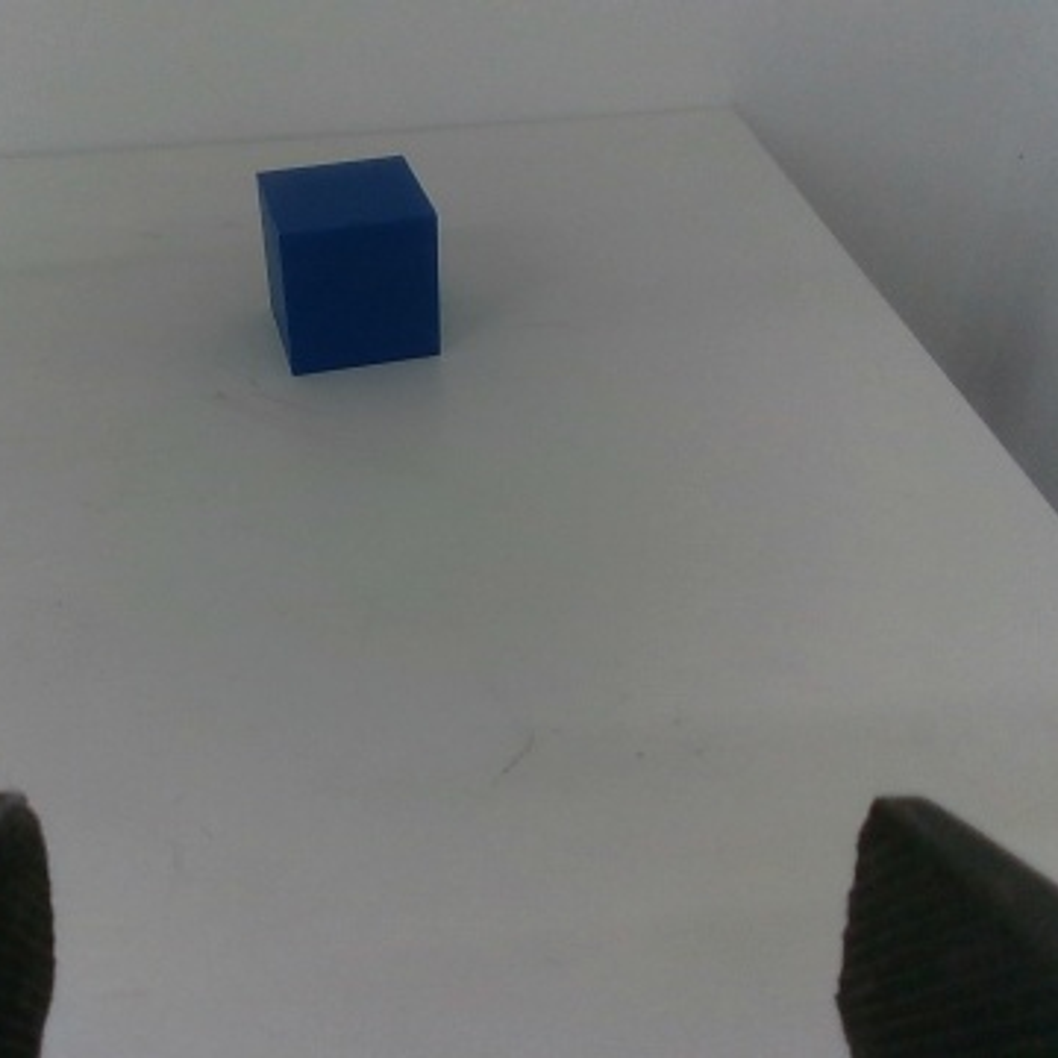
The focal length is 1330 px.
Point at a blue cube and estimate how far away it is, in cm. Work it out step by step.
Position in the image: (351, 263)
Opposite edges: (341, 162), (367, 366)
Size in pixels = sqrt((367 - 341)^2 + (366 - 162)^2) = 206 px
Real size ≈ 7.0 cm
Distance = focal length * real size / size in pixels = 1330 * 7.0 / 206 = 45.2 cm
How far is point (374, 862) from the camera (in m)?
0.28
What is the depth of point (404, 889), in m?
0.28
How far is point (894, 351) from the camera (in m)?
0.44
